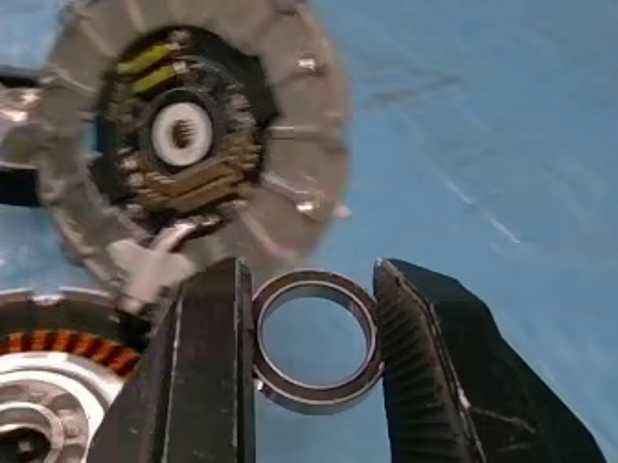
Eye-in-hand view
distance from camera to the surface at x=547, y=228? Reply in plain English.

It's roughly 29.2 cm from the lens.

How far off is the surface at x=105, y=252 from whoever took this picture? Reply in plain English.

19.1 cm, roughly.

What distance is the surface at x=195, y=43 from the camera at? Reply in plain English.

About 18.0 cm.

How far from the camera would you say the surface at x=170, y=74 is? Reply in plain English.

Close to 18.3 cm.

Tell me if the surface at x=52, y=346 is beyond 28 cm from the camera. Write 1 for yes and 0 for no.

0

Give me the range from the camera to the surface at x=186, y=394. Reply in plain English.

Somewhere near 7.1 cm.

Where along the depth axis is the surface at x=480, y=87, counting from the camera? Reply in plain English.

37.6 cm from the camera.

